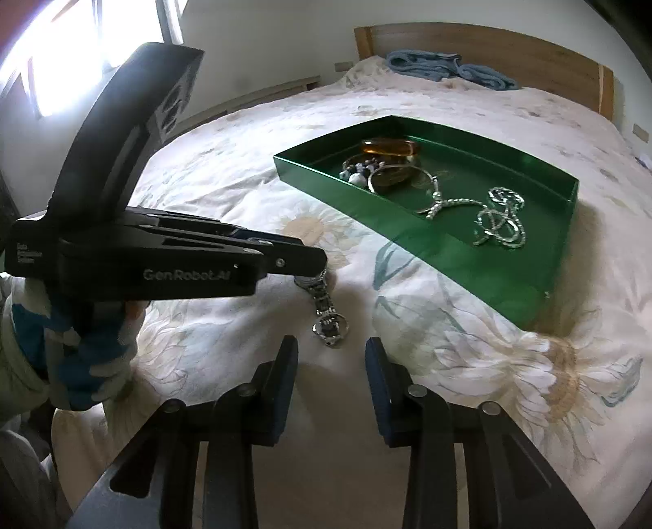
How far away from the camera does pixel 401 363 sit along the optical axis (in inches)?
4.70

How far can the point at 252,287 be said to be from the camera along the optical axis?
0.092 metres

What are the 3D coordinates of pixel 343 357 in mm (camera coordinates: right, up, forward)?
(6, -42, 128)

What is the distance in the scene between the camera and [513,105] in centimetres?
64.2

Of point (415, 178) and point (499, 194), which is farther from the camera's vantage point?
point (415, 178)

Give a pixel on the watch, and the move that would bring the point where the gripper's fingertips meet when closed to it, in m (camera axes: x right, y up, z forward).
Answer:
(322, 301), offset (-0.007, 0.022, 0.024)

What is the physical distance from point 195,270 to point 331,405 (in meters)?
0.086

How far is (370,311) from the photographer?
0.145 meters

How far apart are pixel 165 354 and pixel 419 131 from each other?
0.405m

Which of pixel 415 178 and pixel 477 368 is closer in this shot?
pixel 477 368

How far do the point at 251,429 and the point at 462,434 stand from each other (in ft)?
0.222

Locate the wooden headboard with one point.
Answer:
(489,45)

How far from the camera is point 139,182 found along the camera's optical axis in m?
0.520

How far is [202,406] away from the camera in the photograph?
7.2cm

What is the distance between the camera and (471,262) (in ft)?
0.421

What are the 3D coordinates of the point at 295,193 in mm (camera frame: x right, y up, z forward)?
(-38, 88, 253)

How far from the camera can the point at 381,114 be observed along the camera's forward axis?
0.470 meters

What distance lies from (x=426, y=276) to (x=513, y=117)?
27.97 inches

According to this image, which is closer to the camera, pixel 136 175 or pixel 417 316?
pixel 136 175

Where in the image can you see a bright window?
(61,61)
